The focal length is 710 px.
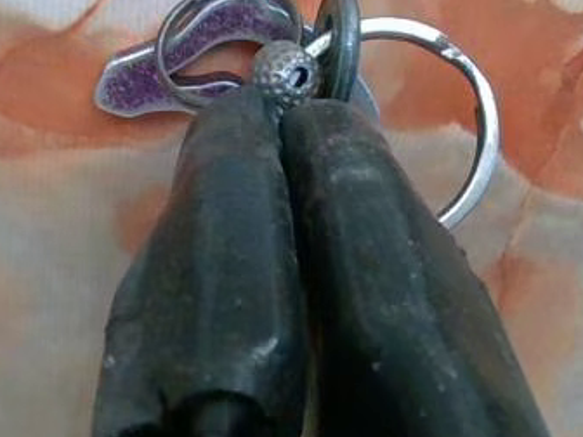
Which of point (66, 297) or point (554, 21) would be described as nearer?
point (554, 21)

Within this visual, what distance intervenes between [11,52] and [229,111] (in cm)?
4.6

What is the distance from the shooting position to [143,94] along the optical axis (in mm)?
123

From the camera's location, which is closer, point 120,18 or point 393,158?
point 393,158

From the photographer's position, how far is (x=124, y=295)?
2.62 inches

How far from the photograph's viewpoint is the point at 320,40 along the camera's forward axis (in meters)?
0.119

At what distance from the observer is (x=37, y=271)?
0.482 feet

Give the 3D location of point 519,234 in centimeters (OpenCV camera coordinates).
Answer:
(4.7, 0.3, 15.0)

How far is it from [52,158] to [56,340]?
4.8cm

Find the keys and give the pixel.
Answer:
(382, 77)

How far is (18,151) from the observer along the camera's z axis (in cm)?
13.1

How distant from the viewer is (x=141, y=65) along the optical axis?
12.0cm

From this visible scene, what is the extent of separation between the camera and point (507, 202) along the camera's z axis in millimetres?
145

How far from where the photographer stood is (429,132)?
13.3 cm

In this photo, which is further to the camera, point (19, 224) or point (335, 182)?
point (19, 224)

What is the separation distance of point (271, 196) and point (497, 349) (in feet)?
0.082

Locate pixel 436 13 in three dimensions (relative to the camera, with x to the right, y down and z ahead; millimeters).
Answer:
(25, -36, 121)
